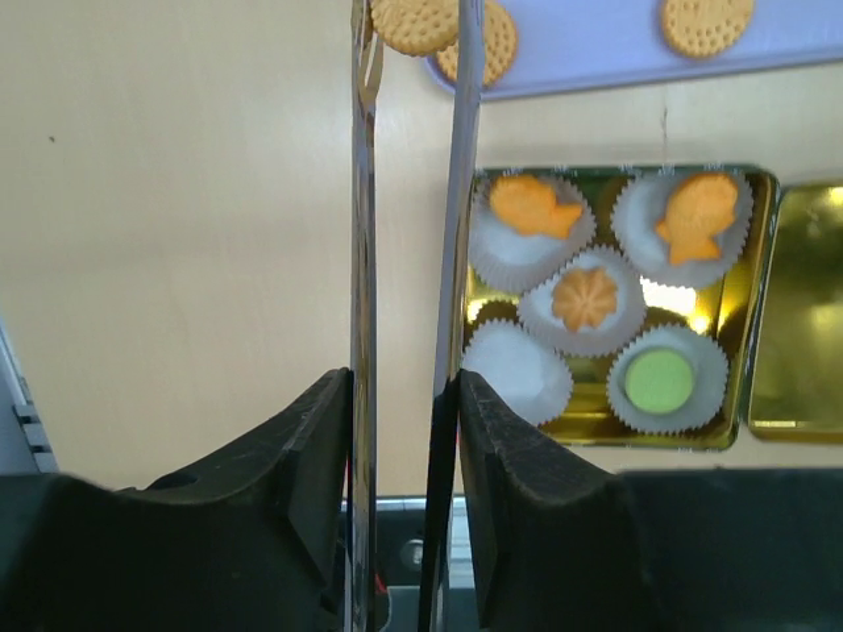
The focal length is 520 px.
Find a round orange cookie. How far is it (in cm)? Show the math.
Pixel: (698, 26)
Edges: (663, 29), (744, 29)
Apparent size = 744 − 663 = 81 px
True size ≈ 4.3 cm
Distance from the camera = focal length × true size ÷ apparent size = 520 × 4.3 ÷ 81 = 27.6 cm
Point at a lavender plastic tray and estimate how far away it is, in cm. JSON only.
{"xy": [577, 45], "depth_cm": 30.3}
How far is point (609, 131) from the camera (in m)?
0.317
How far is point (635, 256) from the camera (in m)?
0.312
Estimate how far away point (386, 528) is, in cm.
42.3
